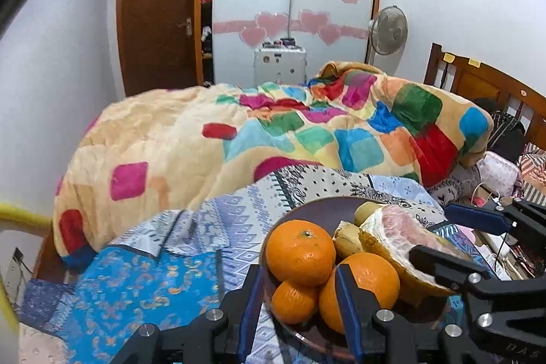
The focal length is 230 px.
Prompt: the small orange @ [295, 302], width
Measure in centimetres. Spell it out.
Response: three centimetres

Prompt: camera to the dark round plate @ [319, 205] distance pls
Measure in centimetres. Spell it out.
Response: twenty-eight centimetres

Prompt: Which is the more distant of the colourful patchwork blanket @ [300, 138] and the small orange @ [295, 302]?
Response: the colourful patchwork blanket

Prompt: Tell me how far into the scene the fan @ [387, 32] sits, measured from the camera. Measure in centimetres. Spell it out.
Response: one hundred nineteen centimetres

